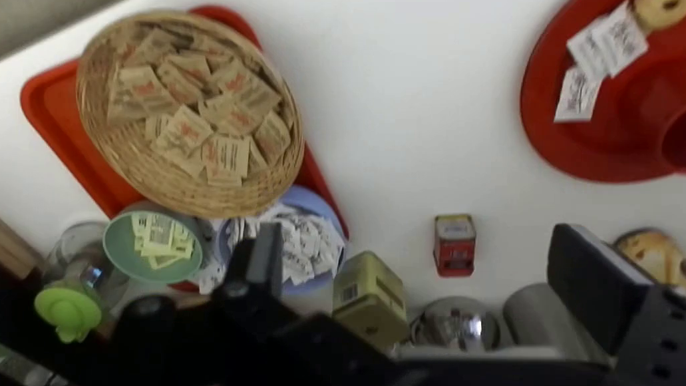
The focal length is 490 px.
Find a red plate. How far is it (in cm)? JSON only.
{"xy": [560, 148], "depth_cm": 54.2}
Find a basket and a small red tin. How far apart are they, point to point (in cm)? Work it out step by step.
Basket: pixel (187, 195), depth ≈ 54.1 cm
Small red tin: pixel (454, 248), depth ≈ 59.0 cm
Gap across the image ≈ 31.6 cm
Depth gap = 59.0 - 54.1 = 4.9 cm
Distance = √(gap across the image² + depth gap²) = √(31.6² + 4.9²) = 32.0 cm
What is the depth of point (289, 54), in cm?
50.2
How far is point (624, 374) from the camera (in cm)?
8.4
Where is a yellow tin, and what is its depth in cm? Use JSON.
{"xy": [370, 295], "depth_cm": 59.3}
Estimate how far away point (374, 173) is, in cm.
58.4
